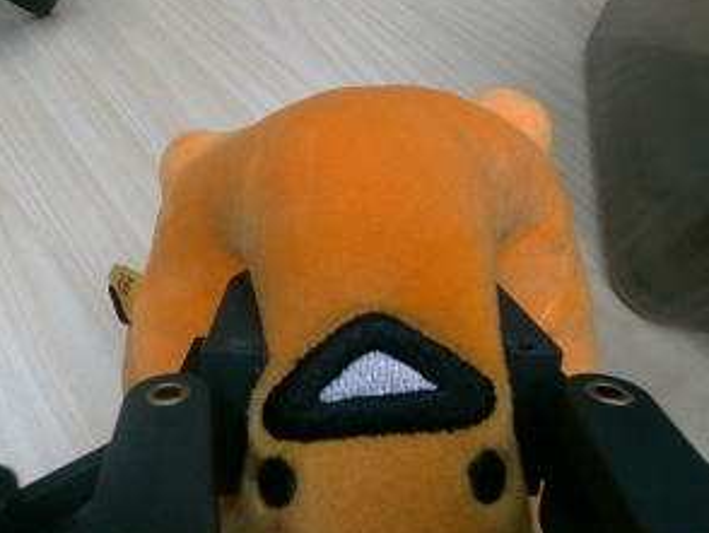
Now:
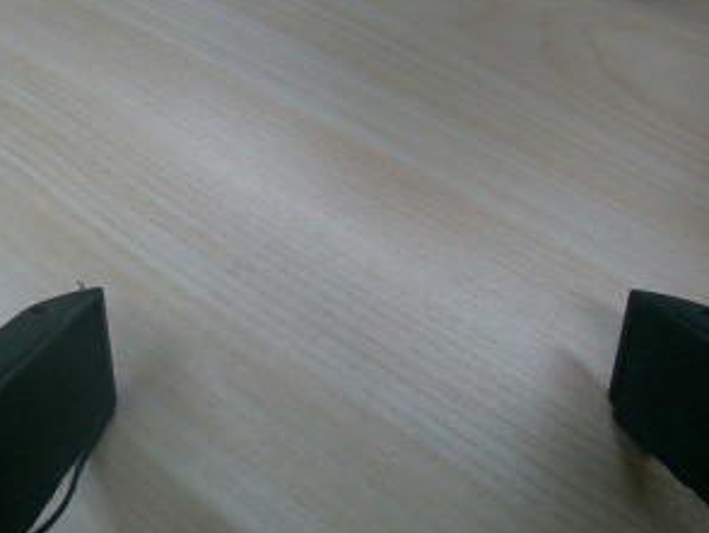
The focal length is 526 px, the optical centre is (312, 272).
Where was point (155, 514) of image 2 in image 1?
out of view
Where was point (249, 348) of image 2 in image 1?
out of view
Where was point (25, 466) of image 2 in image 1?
on the gripper
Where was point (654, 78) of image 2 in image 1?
out of view
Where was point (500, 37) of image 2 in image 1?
[674, 403]
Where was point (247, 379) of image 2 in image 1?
out of view
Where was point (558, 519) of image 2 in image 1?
out of view
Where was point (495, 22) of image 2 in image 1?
[673, 389]
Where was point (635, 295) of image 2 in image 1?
on the gripper
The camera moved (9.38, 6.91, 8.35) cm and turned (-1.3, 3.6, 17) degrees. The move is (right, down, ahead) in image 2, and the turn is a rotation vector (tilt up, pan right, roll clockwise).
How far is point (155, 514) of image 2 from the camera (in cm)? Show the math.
In image 1: out of view, so can't triangulate
Estimated depth ~ 8.9 cm
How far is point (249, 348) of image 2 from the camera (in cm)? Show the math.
In image 1: out of view, so can't triangulate
Estimated depth ~ 10.2 cm
